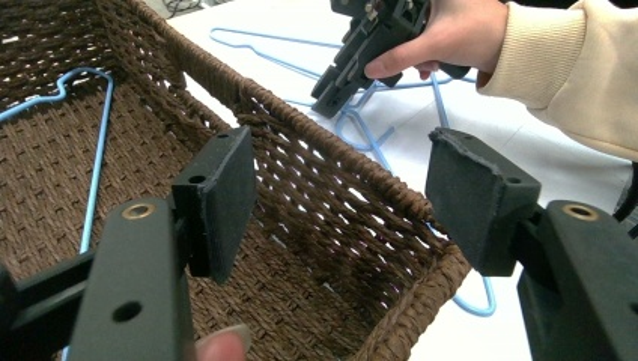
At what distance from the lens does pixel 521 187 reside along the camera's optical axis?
0.249ft

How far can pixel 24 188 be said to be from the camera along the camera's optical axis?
0.25 m

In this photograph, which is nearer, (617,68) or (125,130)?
(617,68)

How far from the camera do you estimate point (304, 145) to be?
17.2 cm

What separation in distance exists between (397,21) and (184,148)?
0.21 metres

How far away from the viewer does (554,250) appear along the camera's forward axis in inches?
2.57

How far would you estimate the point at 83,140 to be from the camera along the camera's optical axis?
288 millimetres

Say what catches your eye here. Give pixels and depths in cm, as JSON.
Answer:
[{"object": "white table cover", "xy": [527, 142], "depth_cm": 34.9}]

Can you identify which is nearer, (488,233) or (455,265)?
(488,233)

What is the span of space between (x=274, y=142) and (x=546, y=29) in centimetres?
22.7

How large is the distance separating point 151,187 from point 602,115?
0.37m

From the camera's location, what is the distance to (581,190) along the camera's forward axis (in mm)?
309

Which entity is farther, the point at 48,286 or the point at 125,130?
the point at 125,130

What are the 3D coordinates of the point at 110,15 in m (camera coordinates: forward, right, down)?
(0.287, -0.184, -0.146)

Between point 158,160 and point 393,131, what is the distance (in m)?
0.23

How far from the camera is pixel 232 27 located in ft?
1.49

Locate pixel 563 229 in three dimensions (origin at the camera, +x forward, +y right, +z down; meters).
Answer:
(0.067, 0.051, 0.010)

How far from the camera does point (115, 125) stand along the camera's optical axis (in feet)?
1.00
